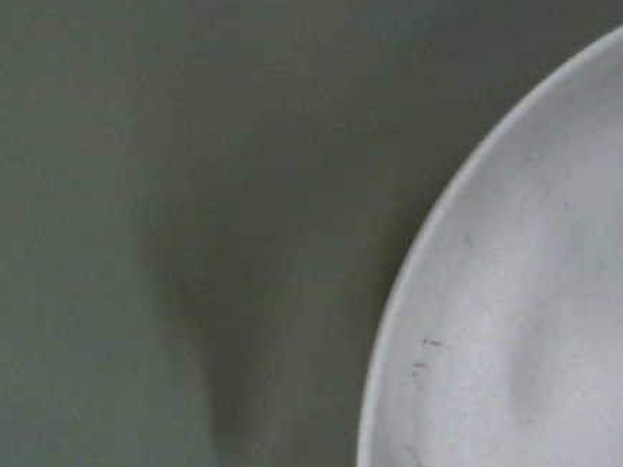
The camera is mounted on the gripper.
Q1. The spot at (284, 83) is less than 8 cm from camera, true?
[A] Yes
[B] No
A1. [B] No

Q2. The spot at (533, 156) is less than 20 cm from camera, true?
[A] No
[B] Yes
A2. [B] Yes

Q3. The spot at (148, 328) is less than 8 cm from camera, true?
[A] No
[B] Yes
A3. [A] No

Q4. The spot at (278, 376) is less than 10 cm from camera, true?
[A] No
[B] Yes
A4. [A] No

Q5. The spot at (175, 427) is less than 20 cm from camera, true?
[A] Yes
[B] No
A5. [A] Yes

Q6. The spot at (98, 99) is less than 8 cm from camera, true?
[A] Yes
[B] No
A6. [B] No

